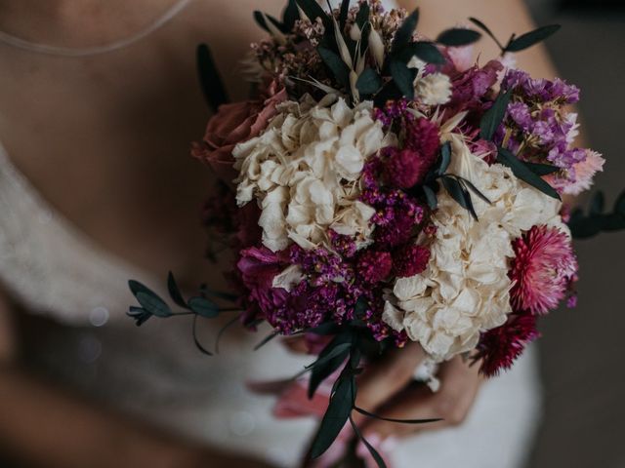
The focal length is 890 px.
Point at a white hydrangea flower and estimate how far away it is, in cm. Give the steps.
Position in the image: (469, 258)
Endpoints: (426, 350), (510, 171)
Span in the image = √((510 − 426)² + (350 − 171)²) = 198 px
Real span ≈ 9.9 cm
Depth = focal length × real span ÷ span in the image = 890 × 9.9 ÷ 198 = 44.5 cm
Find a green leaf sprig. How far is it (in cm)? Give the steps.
Position in the image: (178, 298)
Endpoints: (135, 297), (237, 316)
Span in the image = √((237 − 135)² + (316 − 297)²) = 104 px
Real span ≈ 5.7 cm
Depth = focal length × real span ÷ span in the image = 890 × 5.7 ÷ 104 = 48.8 cm
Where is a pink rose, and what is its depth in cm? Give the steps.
Position in the image: (234, 132)
Endpoints: (206, 162), (274, 86)
Span in the image = √((274 − 206)² + (162 − 86)²) = 102 px
Real span ≈ 5.5 cm
Depth = focal length × real span ÷ span in the image = 890 × 5.5 ÷ 102 = 48.0 cm
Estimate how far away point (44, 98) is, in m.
0.620
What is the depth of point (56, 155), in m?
0.642
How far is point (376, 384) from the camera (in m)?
0.602
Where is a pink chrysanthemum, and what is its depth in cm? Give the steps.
Position in the image: (541, 269)
Endpoints: (530, 311), (552, 227)
Span in the image = √((552 − 530)² + (311 − 227)²) = 87 px
Real span ≈ 4.4 cm
Depth = focal length × real span ÷ span in the image = 890 × 4.4 ÷ 87 = 45.0 cm
